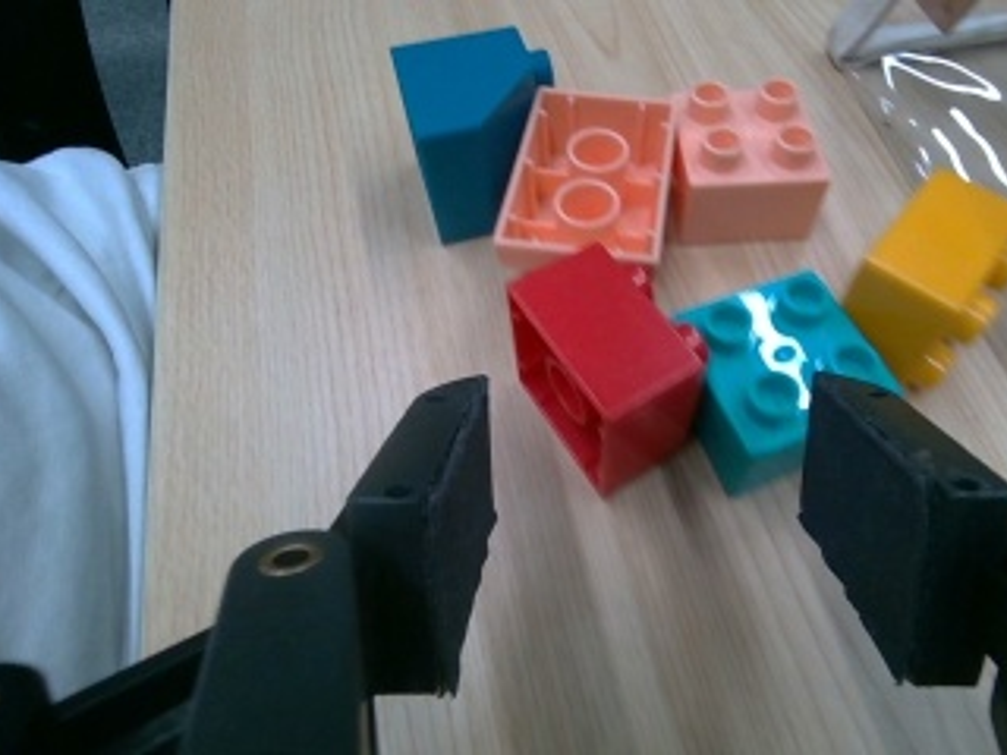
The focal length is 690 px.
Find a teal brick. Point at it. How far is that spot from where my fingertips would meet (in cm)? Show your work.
Where the fingertips would meet: at (647, 418), depth ≈ 11.2 cm
Teal brick: at (769, 375), depth ≈ 11.8 cm
Ahead = object depth − fingertip depth = 11.8 − 11.2 = 0.6 cm
Right of the fingertips ≈ 2.1 cm
Down from the fingertips ≈ -0.7 cm
Distance = √(ahead² + right² + down²) = √(0.6² + 2.1² + (-0.7)²) = 2.3 cm
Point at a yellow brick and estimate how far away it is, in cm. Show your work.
Position in the image: (939, 284)
Opposite edges: (882, 232), (990, 319)
Size in pixels = √((990 − 882)² + (319 − 232)²) = 139 px
Physical size ≈ 2.4 cm
Depth = focal length × physical size / size in pixels = 690 × 2.4 / 139 = 11.9 cm
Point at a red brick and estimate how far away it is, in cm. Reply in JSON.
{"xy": [612, 379], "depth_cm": 10.8}
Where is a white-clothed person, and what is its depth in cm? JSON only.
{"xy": [26, 413], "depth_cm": 14.8}
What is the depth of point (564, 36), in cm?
20.5
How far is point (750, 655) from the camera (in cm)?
11.6
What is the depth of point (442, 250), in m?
0.16
